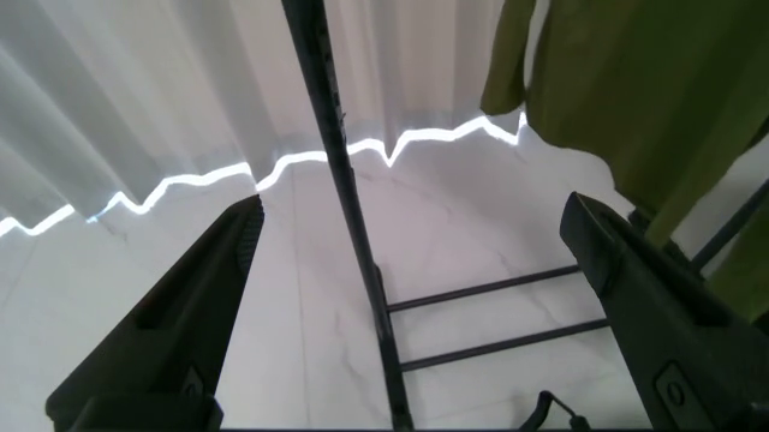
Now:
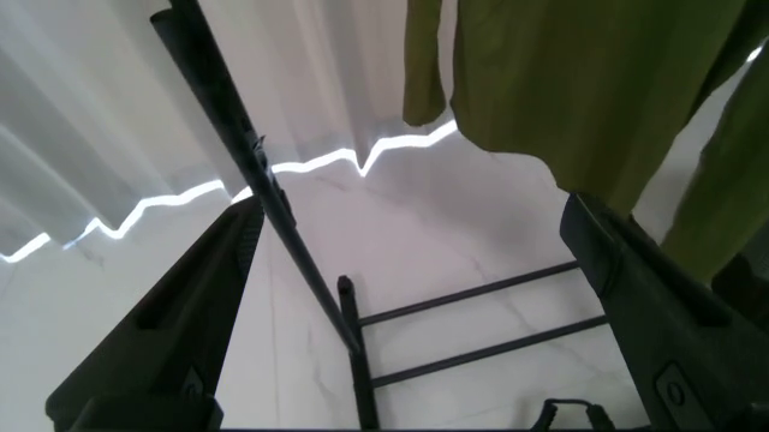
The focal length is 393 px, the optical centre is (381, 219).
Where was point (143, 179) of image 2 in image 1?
[170, 157]
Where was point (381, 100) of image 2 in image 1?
[412, 92]
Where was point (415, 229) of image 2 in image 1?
[441, 221]
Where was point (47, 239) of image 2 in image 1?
[71, 211]
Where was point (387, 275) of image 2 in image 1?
[414, 264]
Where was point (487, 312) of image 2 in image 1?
[513, 305]
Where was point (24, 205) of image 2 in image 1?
[52, 175]
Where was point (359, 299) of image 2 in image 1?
[387, 287]
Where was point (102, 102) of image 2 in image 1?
[140, 76]
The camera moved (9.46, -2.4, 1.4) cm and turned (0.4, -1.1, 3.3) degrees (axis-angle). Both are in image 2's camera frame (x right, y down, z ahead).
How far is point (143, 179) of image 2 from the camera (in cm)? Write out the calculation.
In image 1: (170, 157)
Lens distortion: small
Without the rotation = (170, 157) rotated by (-0.4, 1.1, -3.3) degrees = (177, 172)
Parallax in x = 177 - 143 = 34 px
Pixels from centre = 177 - 381 = -204 px
Depth = (focal length · move right - pixels from centre · move ahead) / parallax = (393 · 9.46 - (-204) · 1.4) / 34 = (3717.78 - (-285.6)) / 34 = 4003.38 / 34 = 117.7 cm
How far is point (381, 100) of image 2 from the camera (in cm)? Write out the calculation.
In image 1: (412, 92)
Lens distortion: small
Without the rotation = (412, 92) rotated by (-0.4, 1.1, -3.3) degrees = (412, 93)
Parallax in x = 412 - 381 = 31 px
Pixels from centre = 412 - 381 = 31 px
Depth = (focal length · move right - pixels from centre · move ahead) / parallax = (393 · 9.46 - 31 · 1.4) / 31 = (3717.78 - 43.4) / 31 = 3674.38 / 31 = 118.5 cm
